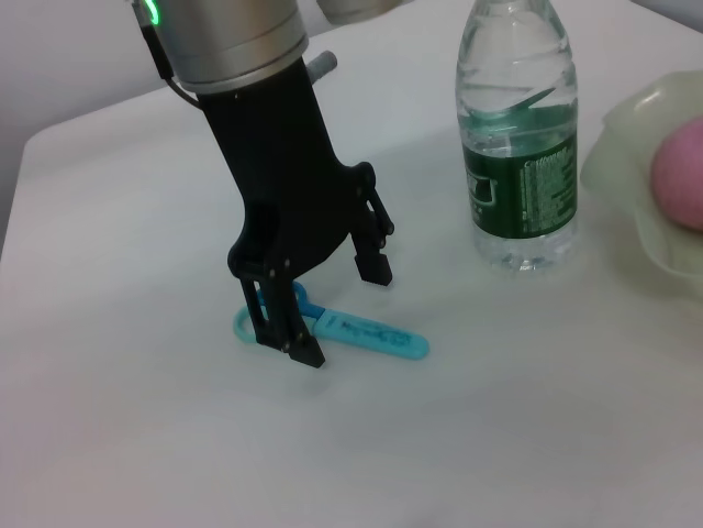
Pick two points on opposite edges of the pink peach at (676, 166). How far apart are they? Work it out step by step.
True size ~ 5.1 cm
Edge pixels: (676, 129), (676, 223)
Size in pixels = 223 - 129 = 94 px
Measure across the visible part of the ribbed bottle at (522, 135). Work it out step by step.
True size ~ 5.8 cm
Edge pixels: (460, 135), (577, 135)
Size in pixels = 577 - 460 = 117 px
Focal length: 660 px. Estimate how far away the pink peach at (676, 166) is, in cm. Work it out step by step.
Depth = focal length * true size / size in pixels = 660 * 5.1 / 94 = 35.8 cm
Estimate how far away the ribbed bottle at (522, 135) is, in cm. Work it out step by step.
Depth = focal length * true size / size in pixels = 660 * 5.8 / 117 = 32.7 cm
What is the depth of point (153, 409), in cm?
36.9
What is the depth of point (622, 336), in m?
0.337
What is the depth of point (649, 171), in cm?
37.9
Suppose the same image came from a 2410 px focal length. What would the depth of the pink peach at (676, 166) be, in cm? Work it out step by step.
Depth = focal length * true size / size in pixels = 2410 * 5.1 / 94 = 130.8 cm
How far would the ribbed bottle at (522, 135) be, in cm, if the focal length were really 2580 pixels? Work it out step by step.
Depth = focal length * true size / size in pixels = 2580 * 5.8 / 117 = 127.9 cm
